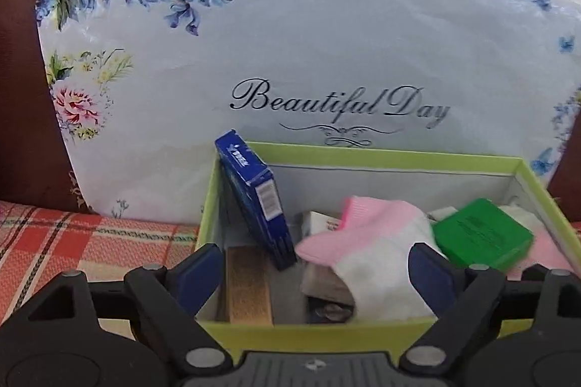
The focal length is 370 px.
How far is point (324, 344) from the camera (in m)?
0.177
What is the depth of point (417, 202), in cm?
33.6
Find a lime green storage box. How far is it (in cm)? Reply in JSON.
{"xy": [369, 329], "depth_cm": 17.4}
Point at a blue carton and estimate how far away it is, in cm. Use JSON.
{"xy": [254, 200], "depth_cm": 24.0}
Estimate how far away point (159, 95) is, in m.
0.265
